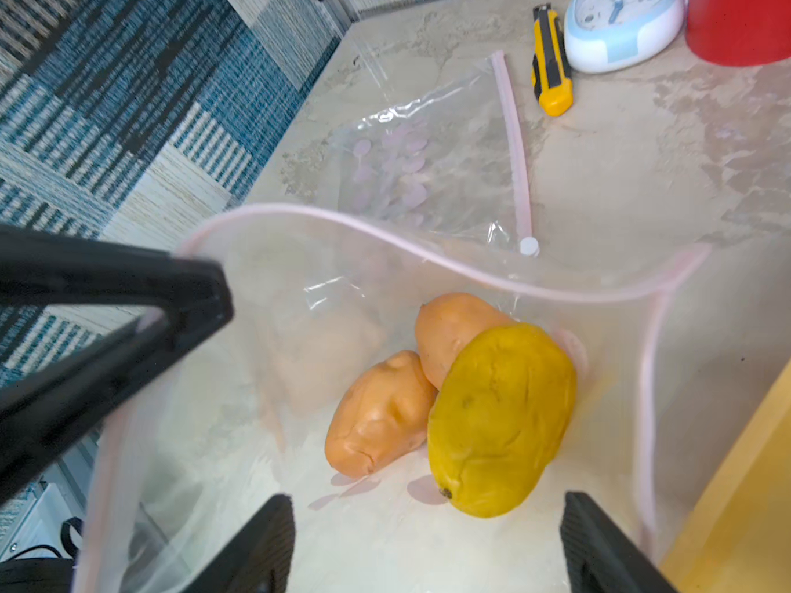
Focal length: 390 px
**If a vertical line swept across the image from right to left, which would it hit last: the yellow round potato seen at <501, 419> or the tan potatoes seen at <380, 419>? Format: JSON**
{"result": "the tan potatoes"}

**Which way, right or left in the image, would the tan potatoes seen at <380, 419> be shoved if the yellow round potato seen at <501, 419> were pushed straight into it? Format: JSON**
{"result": "left"}

